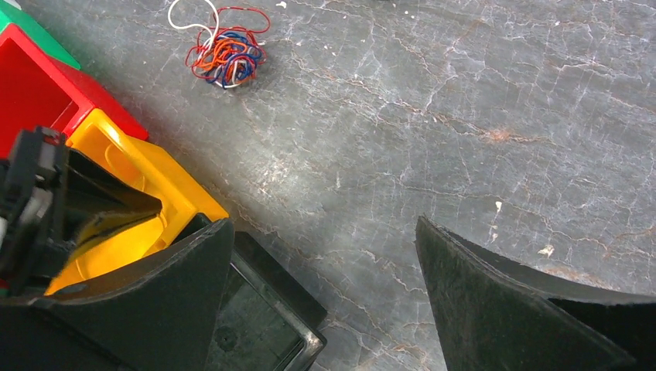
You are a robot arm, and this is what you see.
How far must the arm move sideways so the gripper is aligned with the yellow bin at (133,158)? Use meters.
0.139 m left.
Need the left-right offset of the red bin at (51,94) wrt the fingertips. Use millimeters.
273 mm left.
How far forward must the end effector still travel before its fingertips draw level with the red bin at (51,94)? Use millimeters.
199 mm.
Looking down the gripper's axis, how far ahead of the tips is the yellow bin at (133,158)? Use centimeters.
8.7 cm.
